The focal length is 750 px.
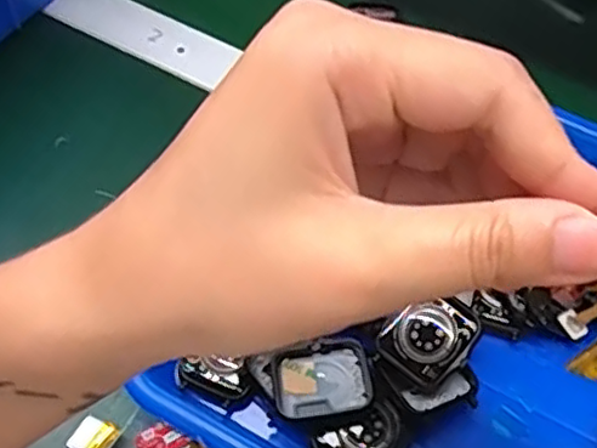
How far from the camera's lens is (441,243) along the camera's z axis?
0.15m

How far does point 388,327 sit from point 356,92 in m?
0.20

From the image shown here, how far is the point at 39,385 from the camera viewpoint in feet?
0.63

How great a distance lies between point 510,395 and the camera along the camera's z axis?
1.091 feet

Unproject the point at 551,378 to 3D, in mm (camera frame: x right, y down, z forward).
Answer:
(116, 71, 337)

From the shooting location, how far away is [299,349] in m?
0.33

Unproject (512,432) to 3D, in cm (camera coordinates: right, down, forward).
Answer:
(9.5, 9.2, 32.3)

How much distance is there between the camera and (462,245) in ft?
0.48

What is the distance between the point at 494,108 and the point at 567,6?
1018 millimetres

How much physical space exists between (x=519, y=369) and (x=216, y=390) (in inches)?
5.49

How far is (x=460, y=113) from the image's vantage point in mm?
151

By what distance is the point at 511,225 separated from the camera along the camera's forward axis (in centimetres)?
14.9

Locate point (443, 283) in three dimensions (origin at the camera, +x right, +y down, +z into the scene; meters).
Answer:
(0.029, 0.012, 0.148)

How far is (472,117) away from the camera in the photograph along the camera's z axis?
15.1cm

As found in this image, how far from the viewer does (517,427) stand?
0.32 meters
